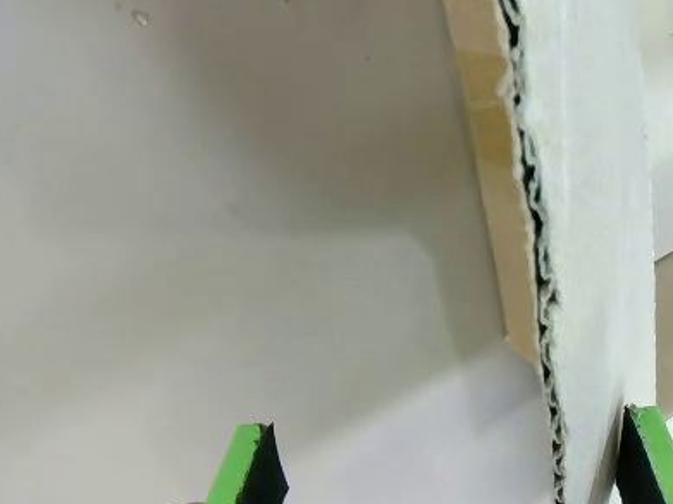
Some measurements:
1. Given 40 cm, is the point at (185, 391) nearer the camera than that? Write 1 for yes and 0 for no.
1
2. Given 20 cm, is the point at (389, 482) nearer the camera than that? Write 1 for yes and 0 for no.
0
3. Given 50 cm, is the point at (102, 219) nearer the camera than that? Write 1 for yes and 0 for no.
1
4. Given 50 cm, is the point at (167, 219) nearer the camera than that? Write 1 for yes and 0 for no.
1
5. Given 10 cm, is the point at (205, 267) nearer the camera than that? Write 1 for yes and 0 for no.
0
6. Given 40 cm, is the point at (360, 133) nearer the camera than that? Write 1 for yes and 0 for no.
1
